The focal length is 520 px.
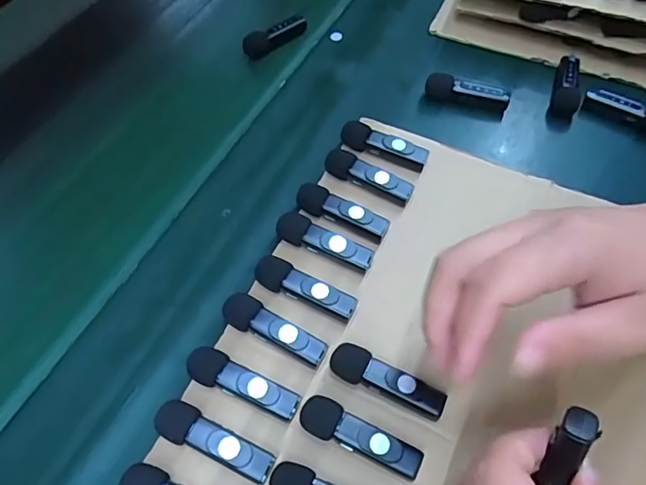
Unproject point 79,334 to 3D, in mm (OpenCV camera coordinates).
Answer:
(-148, 56, 316)

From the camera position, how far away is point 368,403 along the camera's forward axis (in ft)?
0.936

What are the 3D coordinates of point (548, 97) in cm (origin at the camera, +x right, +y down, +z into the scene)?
(18.7, -12.1, 43.1)

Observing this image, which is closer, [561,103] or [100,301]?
[100,301]

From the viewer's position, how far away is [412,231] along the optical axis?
1.132 ft

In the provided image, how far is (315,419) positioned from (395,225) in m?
0.139

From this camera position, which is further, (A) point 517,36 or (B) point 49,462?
(A) point 517,36

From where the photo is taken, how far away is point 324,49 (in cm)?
45.8

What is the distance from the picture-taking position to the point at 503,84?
0.435 m

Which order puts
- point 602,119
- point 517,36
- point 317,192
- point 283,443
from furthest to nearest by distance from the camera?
point 517,36
point 602,119
point 317,192
point 283,443

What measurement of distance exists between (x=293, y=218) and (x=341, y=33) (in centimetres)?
21.5

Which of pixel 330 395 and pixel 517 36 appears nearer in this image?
pixel 330 395

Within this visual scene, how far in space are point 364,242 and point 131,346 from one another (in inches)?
6.17

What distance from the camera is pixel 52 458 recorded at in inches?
10.92

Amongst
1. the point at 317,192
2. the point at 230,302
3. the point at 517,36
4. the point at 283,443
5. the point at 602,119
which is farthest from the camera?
the point at 517,36

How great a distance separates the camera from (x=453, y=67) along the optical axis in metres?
0.437

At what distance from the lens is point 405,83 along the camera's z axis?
1.400ft

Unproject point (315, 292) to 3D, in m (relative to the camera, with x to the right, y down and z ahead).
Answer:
(-0.005, 0.029, 0.304)

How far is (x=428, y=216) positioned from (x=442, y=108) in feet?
0.366

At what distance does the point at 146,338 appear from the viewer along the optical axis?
308 mm

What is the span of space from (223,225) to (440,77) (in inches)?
8.24

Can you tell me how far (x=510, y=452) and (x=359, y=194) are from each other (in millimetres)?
205

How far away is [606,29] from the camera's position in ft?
1.379
